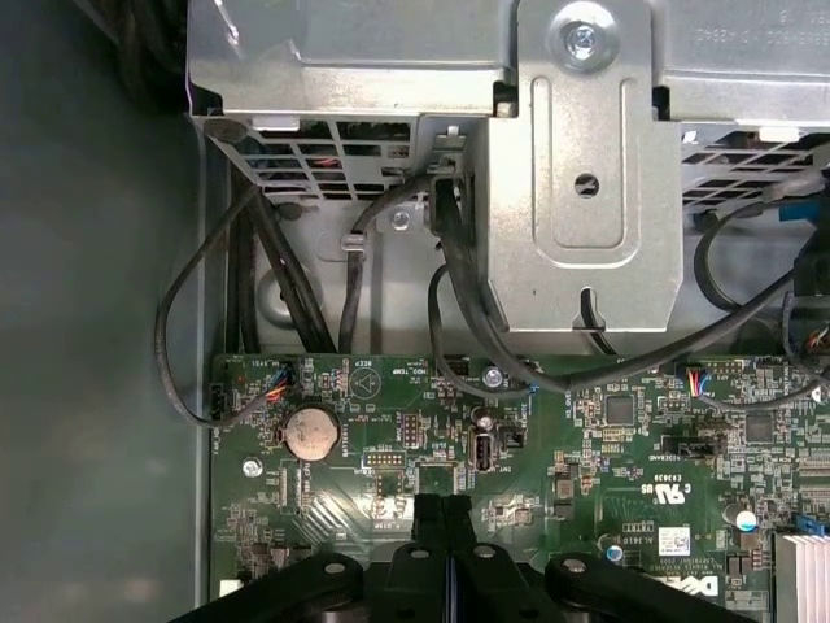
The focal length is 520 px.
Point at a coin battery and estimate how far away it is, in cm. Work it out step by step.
Position in the image: (313, 431)
Endpoints: (294, 453), (327, 411)
Apparent size = √((327 − 294)² + (453 − 411)²) = 53 px
Physical size ≈ 2.0 cm
Distance = focal length × physical size / apparent size = 520 × 2.0 / 53 = 19.6 cm
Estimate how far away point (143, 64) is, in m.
0.129
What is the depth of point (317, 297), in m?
0.221
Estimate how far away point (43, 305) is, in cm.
10.9
